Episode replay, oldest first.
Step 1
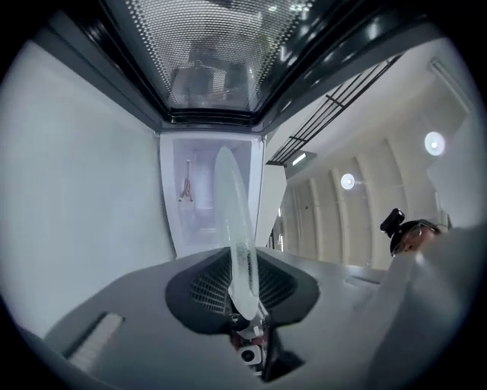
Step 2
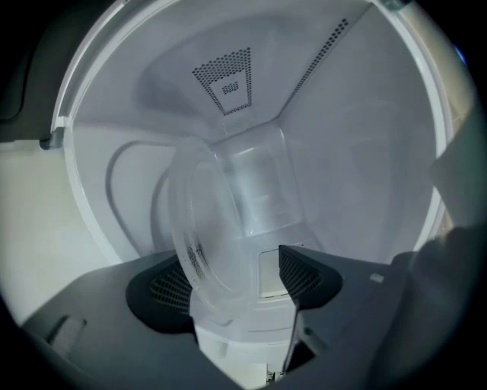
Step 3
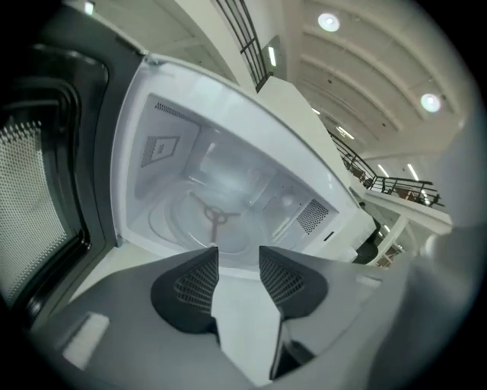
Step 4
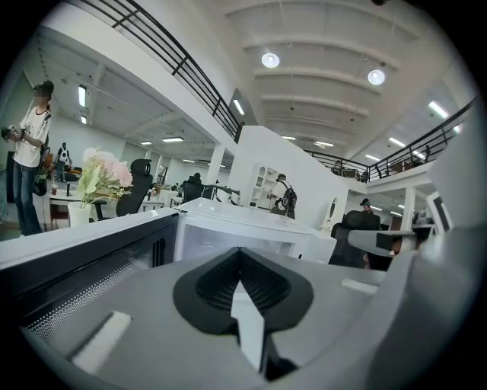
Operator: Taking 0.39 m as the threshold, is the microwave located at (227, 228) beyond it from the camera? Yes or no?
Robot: no
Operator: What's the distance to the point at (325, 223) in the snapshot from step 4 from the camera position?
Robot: The depth of the point at (325, 223) in the snapshot from step 4 is 2.33 m.
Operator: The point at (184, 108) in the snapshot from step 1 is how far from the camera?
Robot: The point at (184, 108) in the snapshot from step 1 is at a depth of 0.16 m.
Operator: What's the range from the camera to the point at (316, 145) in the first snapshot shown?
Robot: The point at (316, 145) in the first snapshot shown appears at a camera distance of 3.34 m.
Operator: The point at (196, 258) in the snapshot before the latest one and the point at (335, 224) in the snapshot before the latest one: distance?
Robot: As the crow flies, the point at (196, 258) in the snapshot before the latest one to the point at (335, 224) in the snapshot before the latest one is 0.21 m.
